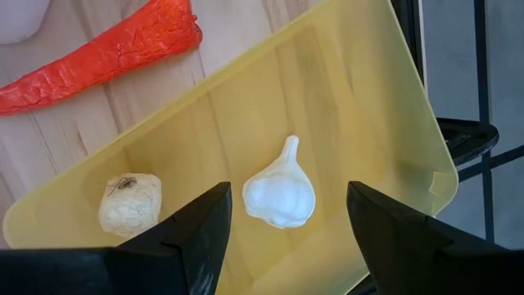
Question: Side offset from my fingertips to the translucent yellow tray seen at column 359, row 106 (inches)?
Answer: right by 3.2 in

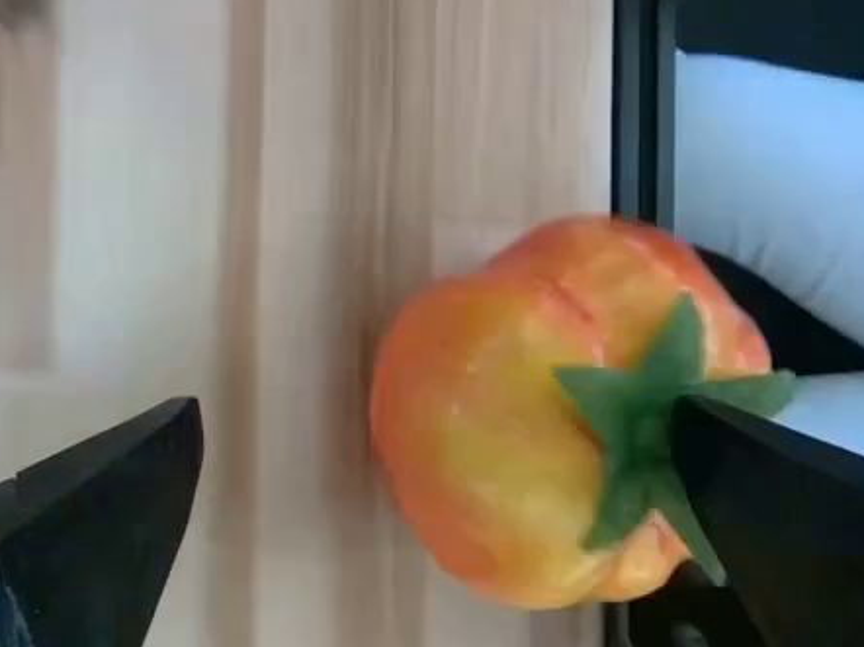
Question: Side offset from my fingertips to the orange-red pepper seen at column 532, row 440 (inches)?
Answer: right by 0.6 in

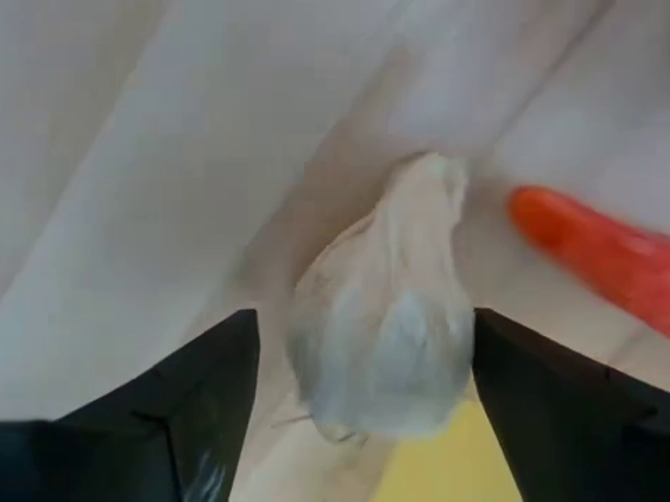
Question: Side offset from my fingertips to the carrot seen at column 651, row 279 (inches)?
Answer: right by 2.8 in

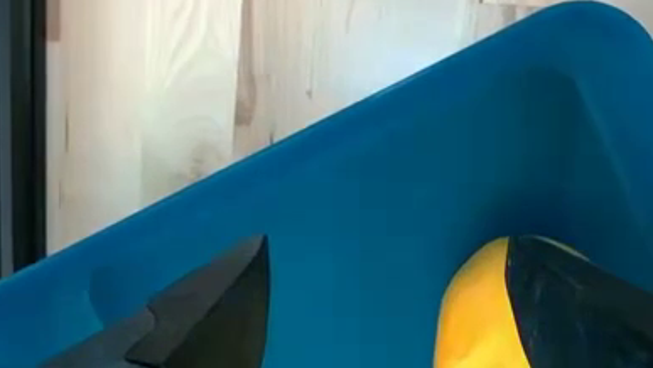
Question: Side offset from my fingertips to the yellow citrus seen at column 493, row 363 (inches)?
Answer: right by 1.6 in

